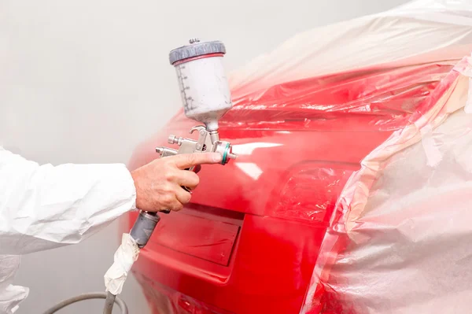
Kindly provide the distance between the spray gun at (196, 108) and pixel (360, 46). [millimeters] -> About 437 millimeters.
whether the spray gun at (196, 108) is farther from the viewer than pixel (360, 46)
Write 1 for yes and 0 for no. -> 0
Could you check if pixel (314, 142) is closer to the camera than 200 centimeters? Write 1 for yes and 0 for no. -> 1
